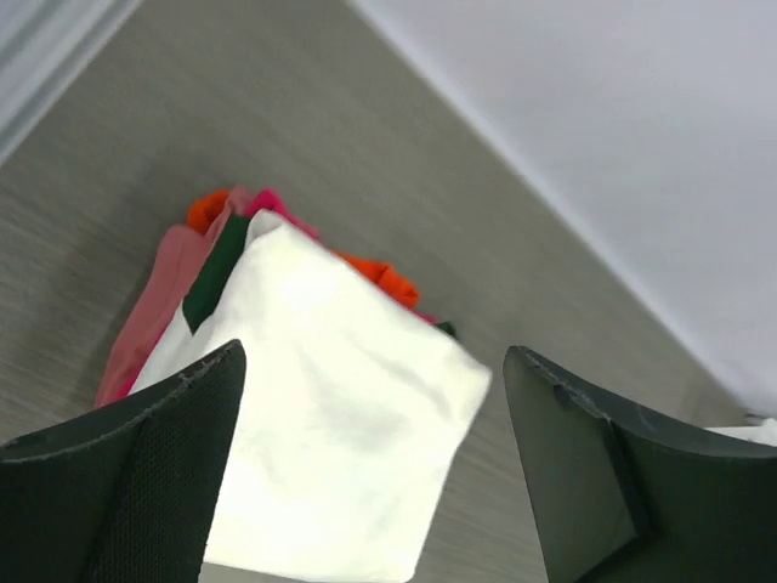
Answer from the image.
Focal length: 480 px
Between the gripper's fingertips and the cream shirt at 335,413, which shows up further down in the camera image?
In the camera image, the cream shirt at 335,413 appears further down.
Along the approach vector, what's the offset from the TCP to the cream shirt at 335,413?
Estimated 7.6 centimeters.
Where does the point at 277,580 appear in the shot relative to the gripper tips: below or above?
In the shot, the point at 277,580 is below the gripper tips.
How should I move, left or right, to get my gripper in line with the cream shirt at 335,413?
Going by the photo, left.
